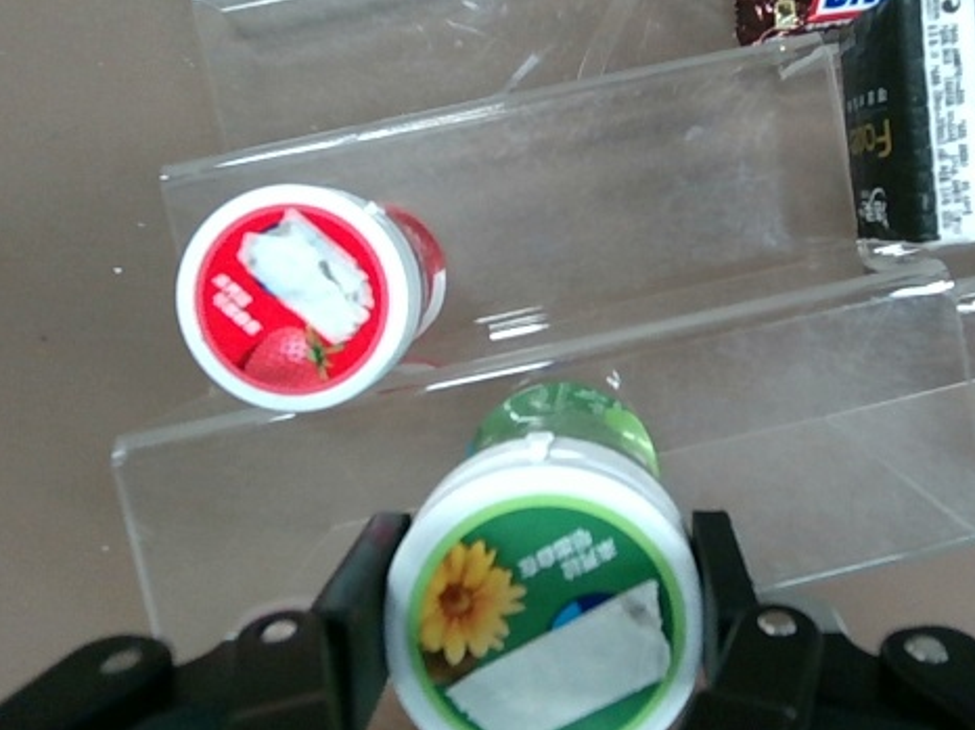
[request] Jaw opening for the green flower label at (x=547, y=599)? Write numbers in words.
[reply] four centimetres
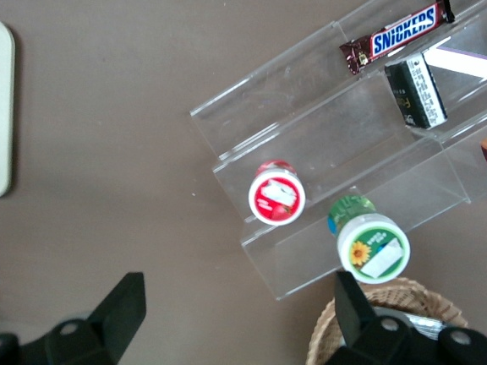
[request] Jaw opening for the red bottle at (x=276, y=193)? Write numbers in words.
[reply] six centimetres
